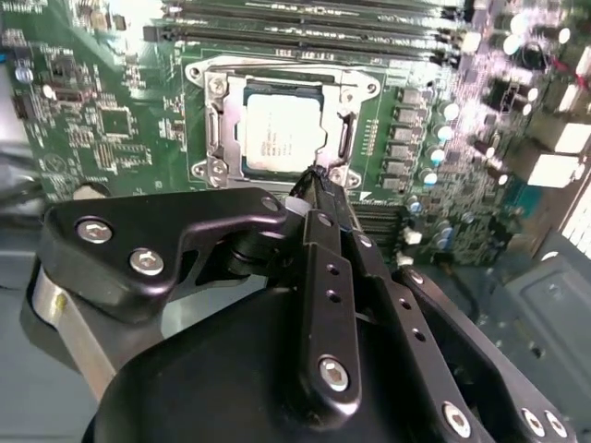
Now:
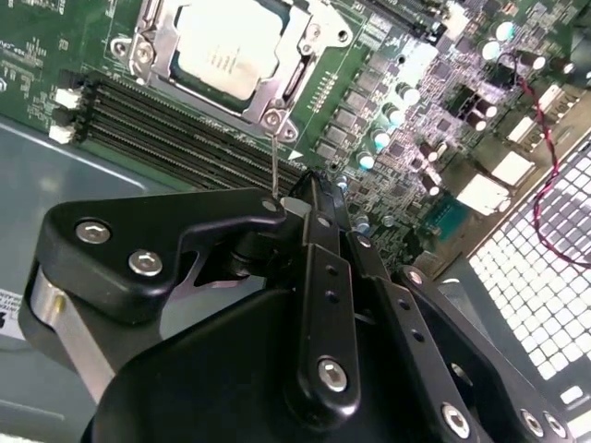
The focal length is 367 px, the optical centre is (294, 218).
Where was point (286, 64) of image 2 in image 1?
[333, 130]
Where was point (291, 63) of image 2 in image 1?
[336, 127]
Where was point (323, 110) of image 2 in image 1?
[376, 150]
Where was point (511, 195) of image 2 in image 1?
[582, 161]
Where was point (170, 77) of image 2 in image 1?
[244, 177]
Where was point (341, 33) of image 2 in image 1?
[369, 87]
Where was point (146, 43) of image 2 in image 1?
[218, 160]
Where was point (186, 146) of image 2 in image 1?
hidden
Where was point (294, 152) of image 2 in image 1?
[362, 193]
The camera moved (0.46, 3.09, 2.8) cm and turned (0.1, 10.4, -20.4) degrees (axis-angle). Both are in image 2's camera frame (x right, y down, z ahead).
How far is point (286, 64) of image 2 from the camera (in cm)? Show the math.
Same point in image 1: (333, 130)
Lens distortion: small
Without the rotation = (333, 130) rotated by (-0.1, -10.4, 20.4) degrees = (295, 139)
Shift in y = 139 - 64 = 75 px
Pixels from centre = 139 - 218 = -79 px
Depth = (focal length * move down - pixels from centre * move ahead) / shift = (367 * 3.09 - (-79) * 2.8) / 75 = (1134.03 - (-221.2)) / 75 = 1355.23 / 75 = 18.1 cm
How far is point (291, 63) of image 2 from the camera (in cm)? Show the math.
Same point in image 1: (336, 127)
Lens distortion: small
Without the rotation = (336, 127) rotated by (-0.1, -10.4, 20.4) degrees = (299, 137)
Shift in y = 137 - 63 = 74 px
Pixels from centre = 137 - 218 = -81 px
Depth = (focal length * move down - pixels from centre * move ahead) / shift = (367 * 3.09 - (-81) * 2.8) / 74 = (1134.03 - (-226.8)) / 74 = 1360.83 / 74 = 18.4 cm
